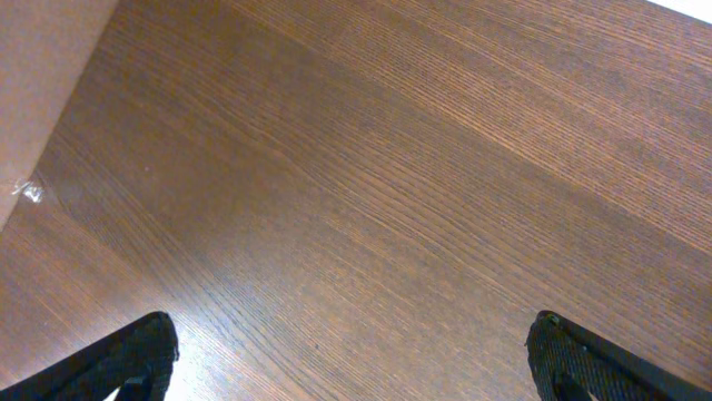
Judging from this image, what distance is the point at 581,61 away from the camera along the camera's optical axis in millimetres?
286

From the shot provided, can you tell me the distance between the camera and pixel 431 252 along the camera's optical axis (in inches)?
11.91

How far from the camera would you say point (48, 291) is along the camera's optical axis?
392 mm

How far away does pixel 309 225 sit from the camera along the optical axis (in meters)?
0.328

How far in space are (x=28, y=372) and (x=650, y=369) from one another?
0.549m

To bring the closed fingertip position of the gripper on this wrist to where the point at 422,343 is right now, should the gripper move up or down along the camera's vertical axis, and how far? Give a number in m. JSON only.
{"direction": "down", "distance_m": 0.084}

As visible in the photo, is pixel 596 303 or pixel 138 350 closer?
pixel 138 350

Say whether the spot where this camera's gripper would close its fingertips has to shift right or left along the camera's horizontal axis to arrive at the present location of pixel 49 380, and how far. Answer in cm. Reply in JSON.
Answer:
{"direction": "left", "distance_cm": 5.1}

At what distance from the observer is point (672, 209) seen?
26.6 cm

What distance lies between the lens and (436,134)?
1.009 ft

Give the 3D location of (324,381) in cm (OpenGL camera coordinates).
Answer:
(-2.9, -15.8, -31.7)

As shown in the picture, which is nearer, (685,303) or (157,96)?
(685,303)

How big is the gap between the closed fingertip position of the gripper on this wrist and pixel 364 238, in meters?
0.221

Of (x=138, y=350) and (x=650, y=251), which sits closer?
(x=138, y=350)

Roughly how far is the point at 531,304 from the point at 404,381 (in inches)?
4.77

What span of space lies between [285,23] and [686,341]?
1.377 feet

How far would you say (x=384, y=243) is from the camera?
12.27 inches

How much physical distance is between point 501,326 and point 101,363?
11.10 inches

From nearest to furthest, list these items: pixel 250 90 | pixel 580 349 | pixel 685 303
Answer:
pixel 580 349, pixel 685 303, pixel 250 90

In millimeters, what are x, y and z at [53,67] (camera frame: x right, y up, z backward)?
(-317, 141, -374)

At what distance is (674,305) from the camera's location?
26.2cm

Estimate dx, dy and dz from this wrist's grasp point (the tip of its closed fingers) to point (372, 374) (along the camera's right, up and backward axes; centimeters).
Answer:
(1.4, -11.4, -21.2)

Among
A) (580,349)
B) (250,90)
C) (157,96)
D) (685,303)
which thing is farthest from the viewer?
(157,96)

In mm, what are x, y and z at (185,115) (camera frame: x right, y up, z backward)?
(-174, 88, -365)

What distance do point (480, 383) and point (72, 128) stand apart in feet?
1.589

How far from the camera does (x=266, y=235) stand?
337 millimetres

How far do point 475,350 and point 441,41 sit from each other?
260mm
